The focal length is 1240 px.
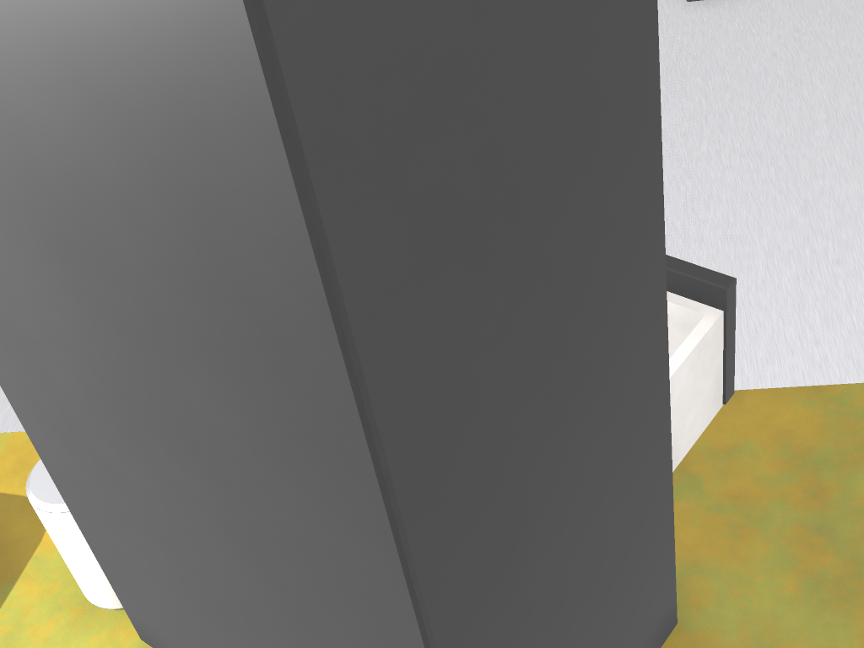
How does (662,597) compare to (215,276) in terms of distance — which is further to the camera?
(662,597)

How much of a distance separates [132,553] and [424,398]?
354 mm

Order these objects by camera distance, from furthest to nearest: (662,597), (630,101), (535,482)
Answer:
(662,597), (535,482), (630,101)

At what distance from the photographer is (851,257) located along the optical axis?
217.6cm

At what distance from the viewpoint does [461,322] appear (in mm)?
483

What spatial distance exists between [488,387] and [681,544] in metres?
0.42

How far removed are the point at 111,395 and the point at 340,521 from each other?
0.494ft

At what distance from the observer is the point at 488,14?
0.43m

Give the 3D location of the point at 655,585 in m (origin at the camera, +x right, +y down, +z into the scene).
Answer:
(0.139, 0.163, 0.772)

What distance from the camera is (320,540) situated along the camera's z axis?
1.826ft

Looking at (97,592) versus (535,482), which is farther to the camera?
(97,592)

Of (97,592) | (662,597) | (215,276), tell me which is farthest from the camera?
(97,592)

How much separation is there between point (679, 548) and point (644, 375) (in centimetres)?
27.6

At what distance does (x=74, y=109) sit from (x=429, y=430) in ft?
0.59

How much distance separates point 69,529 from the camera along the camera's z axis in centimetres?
84.7

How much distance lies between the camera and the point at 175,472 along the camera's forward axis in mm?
620

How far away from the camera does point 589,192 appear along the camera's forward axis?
532mm

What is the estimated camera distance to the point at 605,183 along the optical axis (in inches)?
21.28

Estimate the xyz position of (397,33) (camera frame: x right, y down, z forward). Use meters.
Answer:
(-0.011, -0.092, 0.393)

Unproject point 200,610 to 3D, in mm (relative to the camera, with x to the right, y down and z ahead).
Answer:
(-140, 173, 749)

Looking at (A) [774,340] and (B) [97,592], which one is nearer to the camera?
(B) [97,592]

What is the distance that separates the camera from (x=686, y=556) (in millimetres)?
874

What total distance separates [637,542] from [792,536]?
204 mm
